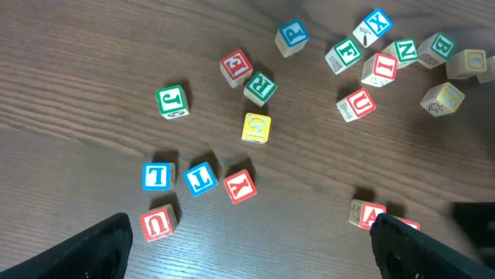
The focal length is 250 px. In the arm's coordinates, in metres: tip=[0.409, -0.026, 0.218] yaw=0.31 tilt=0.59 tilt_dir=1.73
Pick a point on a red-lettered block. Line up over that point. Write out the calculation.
Red-lettered block: pixel (240, 185)
Where the gripper would land: (231, 190)
Offset right in the picture ~ 0.010 m
Offset up in the picture ~ 0.005 m
Picture right, in the arm's axes = (cos(yaw), sin(yaw)) = (cos(0.31), sin(0.31)) = (0.952, 0.305)
Picture up, in the arm's axes = (-sin(yaw), cos(yaw)) = (-0.305, 0.952)
Move = offset right * picture right + offset up * picture up = 0.010 * (0.952, 0.305) + 0.005 * (-0.305, 0.952) = (0.008, 0.008) m
Target = tip + move = (0.409, -0.026) + (0.008, 0.008) = (0.417, -0.018) m
Distance to move = sqrt(0.008**2 + 0.008**2) = 0.011 m
Lined up to begin with (within 0.02 m)? 0.011 < 0.02, so yes
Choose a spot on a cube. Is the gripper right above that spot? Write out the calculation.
Cube: pixel (344, 54)
Where the gripper would land: (231, 190)
Offset right in the picture ~ 0.138 m
Offset up in the picture ~ 0.165 m
Picture right, in the arm's axes = (cos(yaw), sin(yaw)) = (cos(0.31), sin(0.31)) = (0.952, 0.305)
Picture up, in the arm's axes = (-sin(yaw), cos(yaw)) = (-0.305, 0.952)
Move = offset right * picture right + offset up * picture up = 0.138 * (0.952, 0.305) + 0.165 * (-0.305, 0.952) = (0.081, 0.199) m
Target = tip + move = (0.409, -0.026) + (0.081, 0.199) = (0.490, 0.173) m
Distance to move = sqrt(0.081**2 + 0.199**2) = 0.215 m
Lined up (within 0.02 m)? 0.215 >= 0.02, so no
